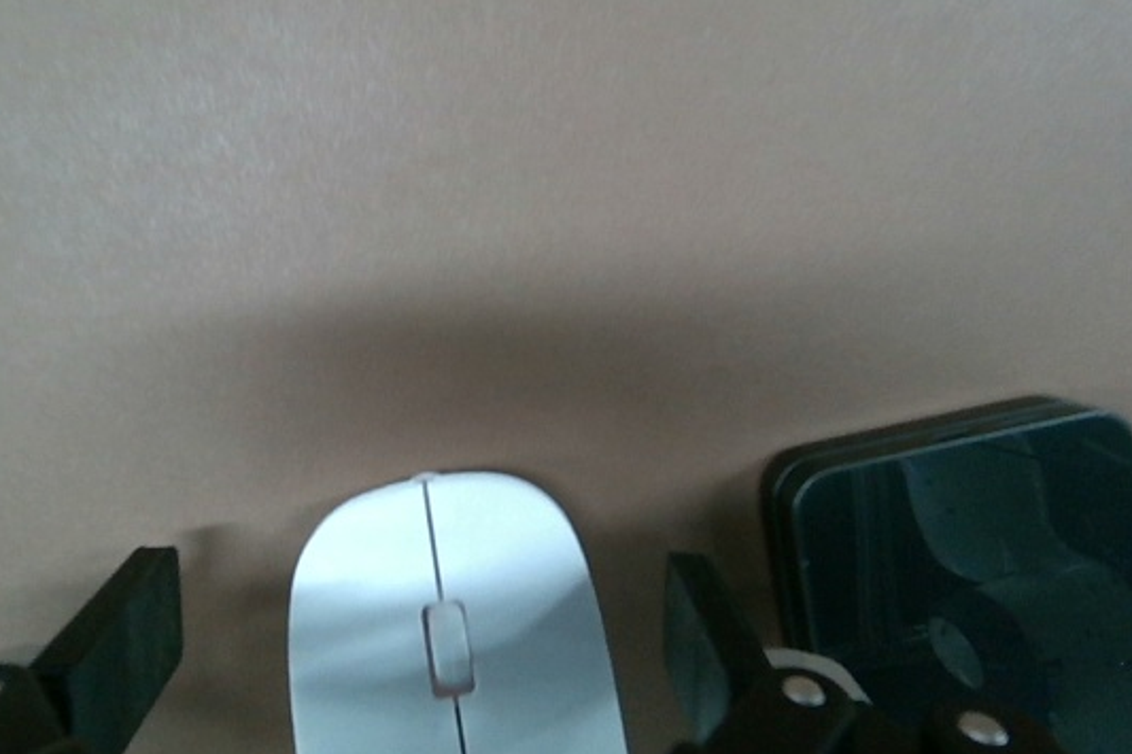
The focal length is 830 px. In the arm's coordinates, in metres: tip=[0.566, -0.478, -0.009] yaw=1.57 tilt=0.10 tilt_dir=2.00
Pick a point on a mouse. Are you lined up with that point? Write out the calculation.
Mouse: at (451, 636)
Spot straight below the gripper: (424, 571)
Error right in the image ≈ 0.005 m
Error up in the image ≈ -0.007 m
Image right, in the arm's axes = (cos(yaw), sin(yaw)) = (cos(1.57), sin(1.57)) = (0.001, 1.000)
Image up, in the arm's axes = (-sin(yaw), cos(yaw)) = (-1.000, 0.001)
Move = error right · image right + error up · image up = 0.005 · (0.001, 1.000) + (-0.007) · (-1.000, 0.001) = (0.007, 0.005) m
New position = tip + move = (0.566, -0.478) + (0.007, 0.005) = (0.573, -0.473) m
Distance to move = √(0.007² + 0.005²) = 0.009 m
Lined up (within 0.02 m)? 0.009 < 0.02, so yes
